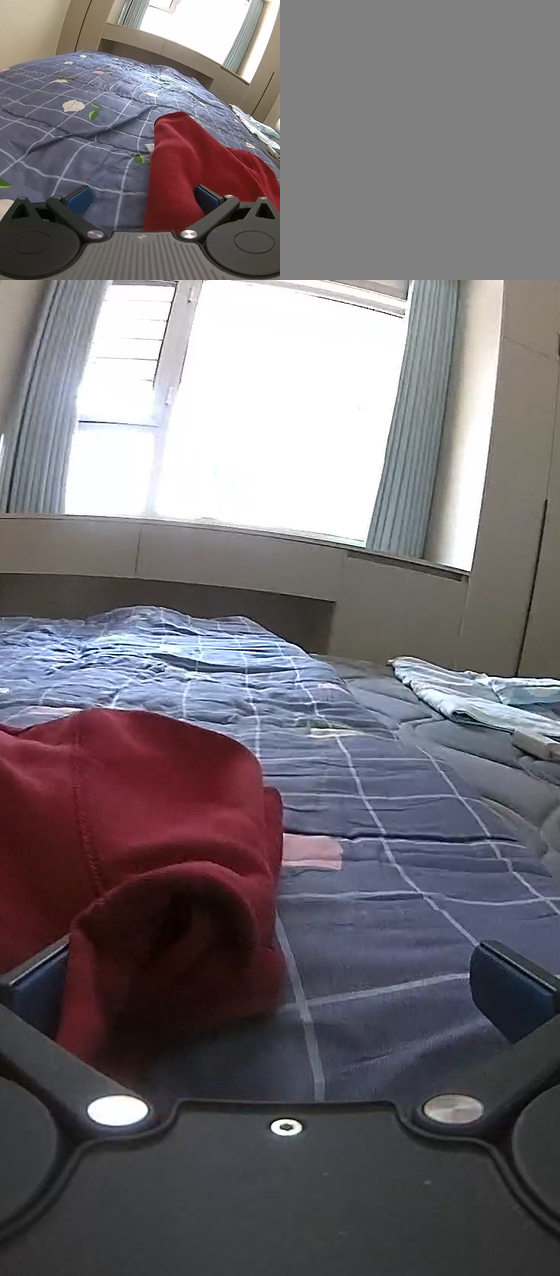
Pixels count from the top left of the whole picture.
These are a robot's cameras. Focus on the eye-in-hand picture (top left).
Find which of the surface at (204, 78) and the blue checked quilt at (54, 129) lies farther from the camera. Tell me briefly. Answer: I'd go with the surface at (204, 78).
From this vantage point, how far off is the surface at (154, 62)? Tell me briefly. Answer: Somewhere near 1726 mm.
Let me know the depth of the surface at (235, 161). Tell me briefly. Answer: 176 mm, roughly.
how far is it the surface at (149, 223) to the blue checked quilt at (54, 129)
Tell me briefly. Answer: Close to 185 mm.
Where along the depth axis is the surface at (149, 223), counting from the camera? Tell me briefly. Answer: Roughly 111 mm from the viewpoint.
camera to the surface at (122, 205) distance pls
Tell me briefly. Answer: 146 mm or so.
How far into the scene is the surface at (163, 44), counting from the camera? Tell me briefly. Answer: The surface at (163, 44) sits about 1495 mm away.
